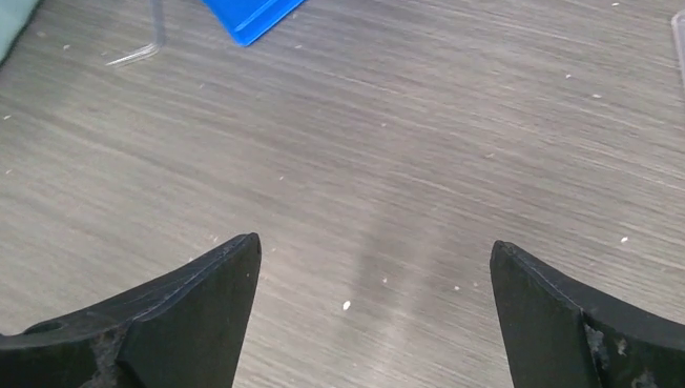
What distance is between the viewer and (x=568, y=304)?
86mm

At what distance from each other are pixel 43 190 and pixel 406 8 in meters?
0.303

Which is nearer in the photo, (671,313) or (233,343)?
(233,343)

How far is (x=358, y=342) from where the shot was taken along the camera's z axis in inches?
11.19

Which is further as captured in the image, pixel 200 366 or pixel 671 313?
pixel 671 313

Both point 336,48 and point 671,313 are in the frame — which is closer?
point 671,313

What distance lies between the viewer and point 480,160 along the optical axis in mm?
285

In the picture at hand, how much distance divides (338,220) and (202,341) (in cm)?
19.8

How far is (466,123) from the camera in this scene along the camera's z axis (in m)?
0.291

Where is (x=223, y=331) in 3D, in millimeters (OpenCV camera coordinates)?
(-31, 36, 120)

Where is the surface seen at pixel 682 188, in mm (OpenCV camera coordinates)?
(203, -3, 252)

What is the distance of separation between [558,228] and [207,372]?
227mm

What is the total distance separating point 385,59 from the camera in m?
0.313

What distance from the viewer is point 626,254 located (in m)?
0.254

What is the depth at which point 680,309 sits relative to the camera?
24.2 cm

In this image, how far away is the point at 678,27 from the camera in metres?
0.265

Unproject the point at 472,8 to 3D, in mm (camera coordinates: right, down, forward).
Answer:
(89, -127, 304)

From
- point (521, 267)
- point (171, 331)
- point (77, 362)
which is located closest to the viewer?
point (77, 362)

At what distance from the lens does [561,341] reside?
87mm

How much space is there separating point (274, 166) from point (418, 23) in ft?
0.461

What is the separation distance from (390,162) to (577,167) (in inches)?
4.63

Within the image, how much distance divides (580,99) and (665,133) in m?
0.054

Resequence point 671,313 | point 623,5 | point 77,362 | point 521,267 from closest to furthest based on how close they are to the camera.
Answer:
point 77,362 < point 521,267 < point 671,313 < point 623,5
